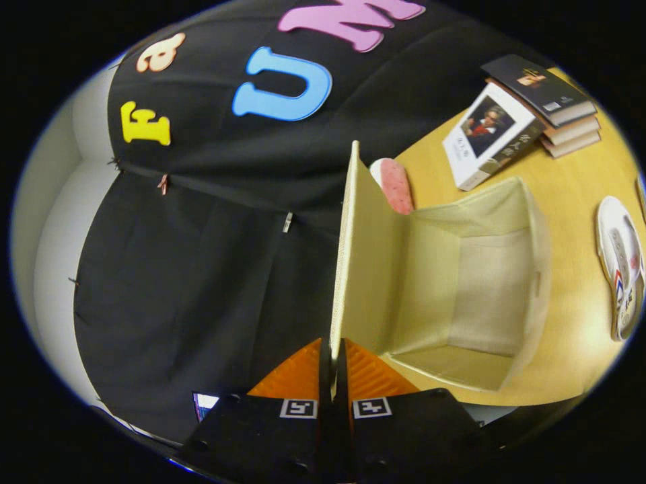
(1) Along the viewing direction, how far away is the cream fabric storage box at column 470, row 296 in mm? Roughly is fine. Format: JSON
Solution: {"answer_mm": 317}
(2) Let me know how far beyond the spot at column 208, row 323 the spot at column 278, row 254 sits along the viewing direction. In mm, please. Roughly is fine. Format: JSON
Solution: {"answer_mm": 208}
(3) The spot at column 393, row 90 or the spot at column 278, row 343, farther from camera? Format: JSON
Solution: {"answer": "spot at column 278, row 343"}
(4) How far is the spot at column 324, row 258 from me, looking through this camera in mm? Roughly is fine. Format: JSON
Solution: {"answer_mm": 1091}
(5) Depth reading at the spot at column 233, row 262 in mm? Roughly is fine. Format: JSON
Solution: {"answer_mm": 926}
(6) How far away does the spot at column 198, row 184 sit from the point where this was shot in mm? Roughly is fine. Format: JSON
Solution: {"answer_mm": 890}
